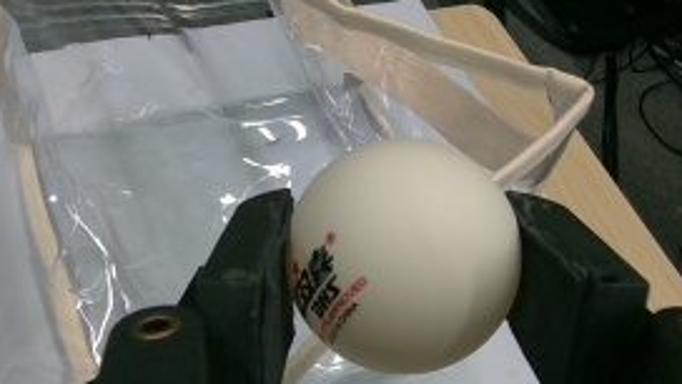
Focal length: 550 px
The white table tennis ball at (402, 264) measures 3.7cm across.
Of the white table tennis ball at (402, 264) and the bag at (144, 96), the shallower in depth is the white table tennis ball.
